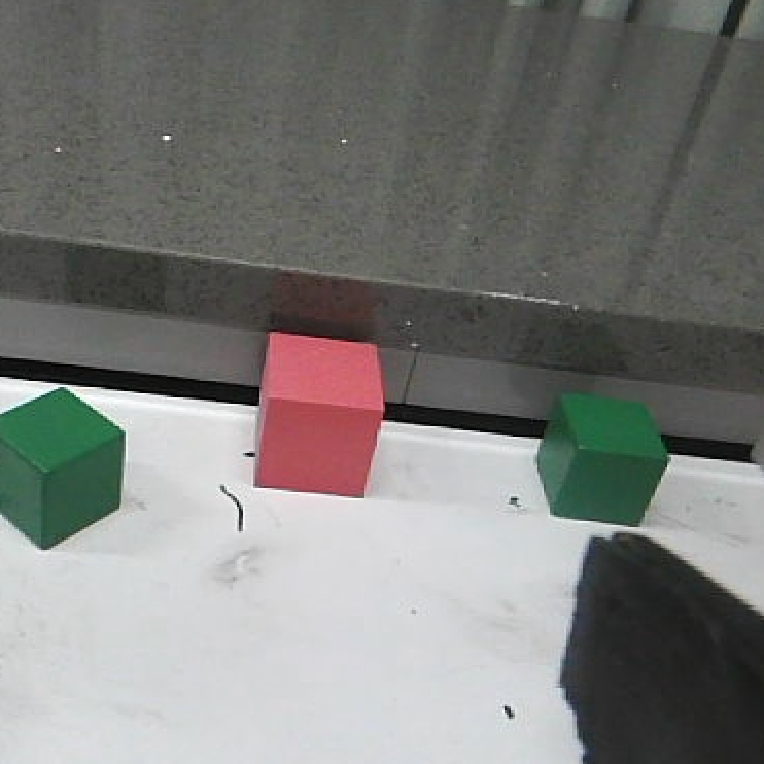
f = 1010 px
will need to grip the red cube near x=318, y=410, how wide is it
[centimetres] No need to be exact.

6cm

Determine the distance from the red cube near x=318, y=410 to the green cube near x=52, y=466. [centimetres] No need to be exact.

13cm

